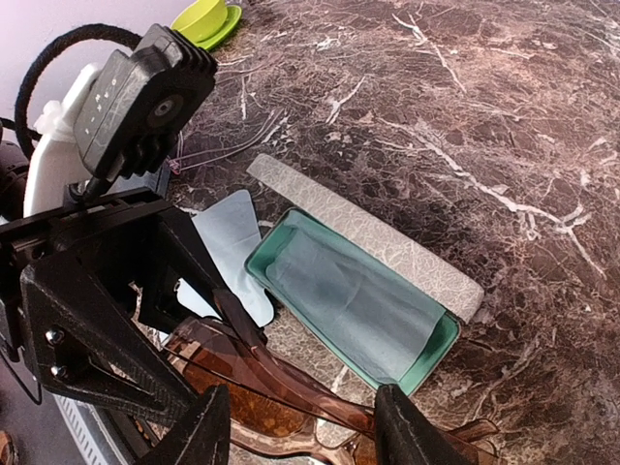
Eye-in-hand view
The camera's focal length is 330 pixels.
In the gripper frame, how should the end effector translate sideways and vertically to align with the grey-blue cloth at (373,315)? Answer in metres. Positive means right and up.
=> [0.05, -0.06]
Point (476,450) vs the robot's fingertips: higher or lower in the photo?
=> lower
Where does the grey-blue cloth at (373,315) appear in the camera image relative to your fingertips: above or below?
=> above
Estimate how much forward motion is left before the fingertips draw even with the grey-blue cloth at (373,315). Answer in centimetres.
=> 11
